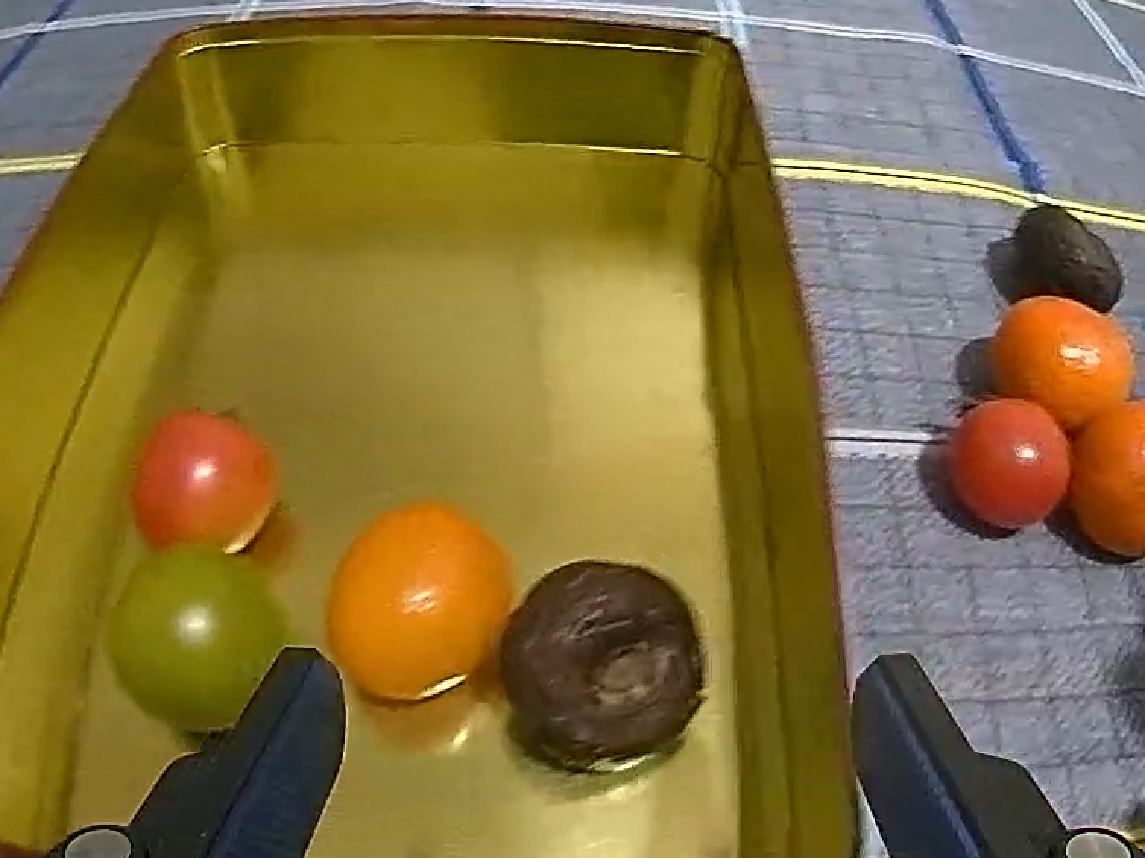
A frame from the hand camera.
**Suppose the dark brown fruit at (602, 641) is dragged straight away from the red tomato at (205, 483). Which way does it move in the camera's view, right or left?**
right

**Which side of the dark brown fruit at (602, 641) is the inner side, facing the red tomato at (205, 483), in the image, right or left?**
left

